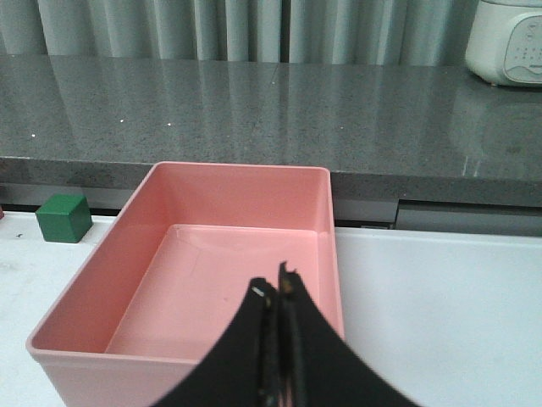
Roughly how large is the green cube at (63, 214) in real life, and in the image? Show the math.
Real size ≈ 6.6 cm
Endpoints: (63, 195), (63, 242)
Size in the image = 242 - 195 = 47 px
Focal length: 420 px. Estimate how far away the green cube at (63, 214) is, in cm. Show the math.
Distance from the camera = focal length · real size / size in the image = 420 · 6.6 / 47 = 59.0 cm
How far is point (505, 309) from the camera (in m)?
0.484
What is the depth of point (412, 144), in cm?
66.1
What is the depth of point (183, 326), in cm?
45.2
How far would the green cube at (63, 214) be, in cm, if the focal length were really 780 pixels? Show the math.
Distance from the camera = focal length · real size / size in the image = 780 · 6.6 / 47 = 109.5 cm
